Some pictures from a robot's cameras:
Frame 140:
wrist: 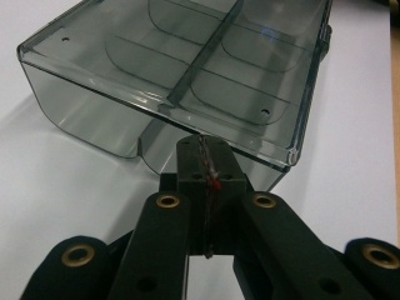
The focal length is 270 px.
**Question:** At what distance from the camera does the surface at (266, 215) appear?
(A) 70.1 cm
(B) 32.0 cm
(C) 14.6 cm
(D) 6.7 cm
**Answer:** D

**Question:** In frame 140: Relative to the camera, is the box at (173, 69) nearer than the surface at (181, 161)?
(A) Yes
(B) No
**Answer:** B

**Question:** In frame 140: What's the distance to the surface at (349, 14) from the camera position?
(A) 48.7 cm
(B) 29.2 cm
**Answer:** B

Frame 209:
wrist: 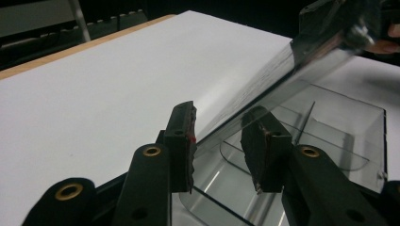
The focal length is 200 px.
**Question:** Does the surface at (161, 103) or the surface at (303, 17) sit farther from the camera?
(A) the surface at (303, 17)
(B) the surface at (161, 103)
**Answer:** B

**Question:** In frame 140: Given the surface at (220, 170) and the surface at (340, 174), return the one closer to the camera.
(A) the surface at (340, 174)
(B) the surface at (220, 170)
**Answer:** B

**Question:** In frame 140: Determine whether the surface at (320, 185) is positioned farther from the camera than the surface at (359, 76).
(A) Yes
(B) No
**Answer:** B

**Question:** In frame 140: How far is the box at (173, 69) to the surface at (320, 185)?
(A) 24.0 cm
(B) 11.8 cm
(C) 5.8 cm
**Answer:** B

